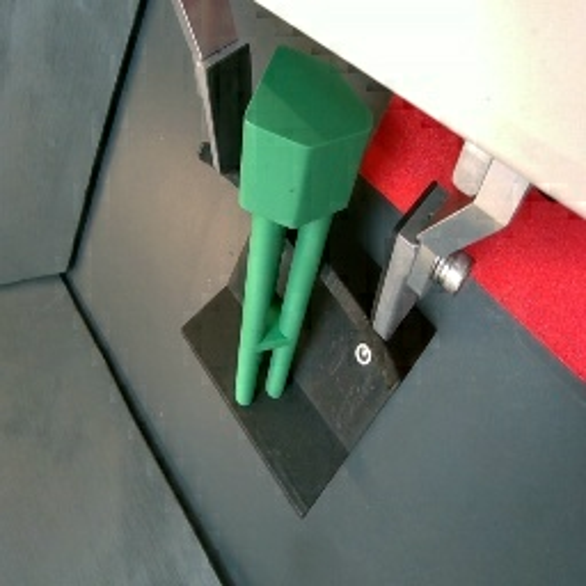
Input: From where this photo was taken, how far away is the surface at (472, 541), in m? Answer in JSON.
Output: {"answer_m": 0.191}
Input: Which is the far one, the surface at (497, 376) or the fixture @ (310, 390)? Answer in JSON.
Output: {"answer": "fixture @ (310, 390)"}
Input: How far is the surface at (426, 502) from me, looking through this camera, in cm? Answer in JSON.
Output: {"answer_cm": 20.3}
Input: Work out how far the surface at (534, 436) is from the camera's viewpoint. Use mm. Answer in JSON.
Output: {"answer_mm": 172}
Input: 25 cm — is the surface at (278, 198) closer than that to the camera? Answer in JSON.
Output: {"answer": true}
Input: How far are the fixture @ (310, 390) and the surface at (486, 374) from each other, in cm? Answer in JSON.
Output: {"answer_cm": 10.0}
